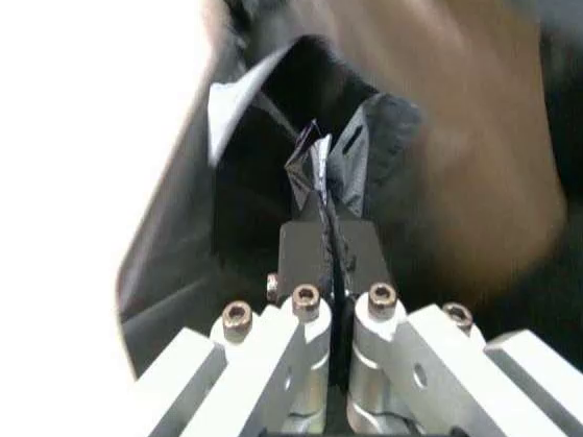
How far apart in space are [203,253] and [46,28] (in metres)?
0.127

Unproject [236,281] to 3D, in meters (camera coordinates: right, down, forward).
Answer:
(-0.035, 0.030, 0.214)

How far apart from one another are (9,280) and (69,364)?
1.97 inches

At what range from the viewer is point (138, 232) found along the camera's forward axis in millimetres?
214

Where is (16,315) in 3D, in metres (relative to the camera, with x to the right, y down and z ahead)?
(-0.155, 0.041, 0.188)

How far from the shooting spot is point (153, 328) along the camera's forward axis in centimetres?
21.1

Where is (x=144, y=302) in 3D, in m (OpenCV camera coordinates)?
(-0.092, 0.039, 0.211)

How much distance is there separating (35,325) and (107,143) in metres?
0.089

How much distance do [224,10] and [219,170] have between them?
87 millimetres

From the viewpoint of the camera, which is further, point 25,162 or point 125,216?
point 125,216

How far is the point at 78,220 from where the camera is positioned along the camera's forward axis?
0.653 ft

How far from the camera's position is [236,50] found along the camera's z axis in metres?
0.236

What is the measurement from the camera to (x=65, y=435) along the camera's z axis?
20.8 centimetres

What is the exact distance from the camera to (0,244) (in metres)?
0.181

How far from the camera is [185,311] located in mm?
215

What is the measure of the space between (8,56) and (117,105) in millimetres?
53

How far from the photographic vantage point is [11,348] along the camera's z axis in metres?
0.189

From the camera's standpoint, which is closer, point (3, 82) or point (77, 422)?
point (3, 82)

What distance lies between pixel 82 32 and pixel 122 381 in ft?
0.539

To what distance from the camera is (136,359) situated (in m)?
0.212
